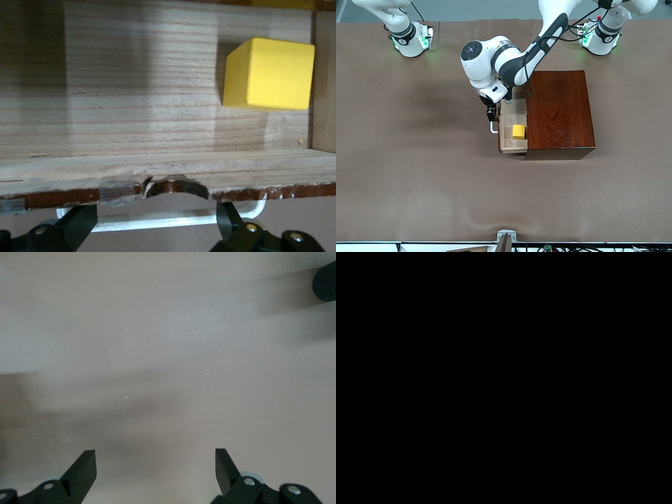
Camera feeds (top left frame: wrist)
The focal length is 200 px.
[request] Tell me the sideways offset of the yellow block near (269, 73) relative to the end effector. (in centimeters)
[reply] right 8.4 centimetres
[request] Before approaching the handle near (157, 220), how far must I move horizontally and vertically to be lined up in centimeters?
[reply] right 0.0 centimetres, down 1.8 centimetres
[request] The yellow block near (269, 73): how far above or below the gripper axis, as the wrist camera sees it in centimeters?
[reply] up 10.3 centimetres
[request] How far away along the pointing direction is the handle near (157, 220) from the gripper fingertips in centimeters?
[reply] 0.9 centimetres
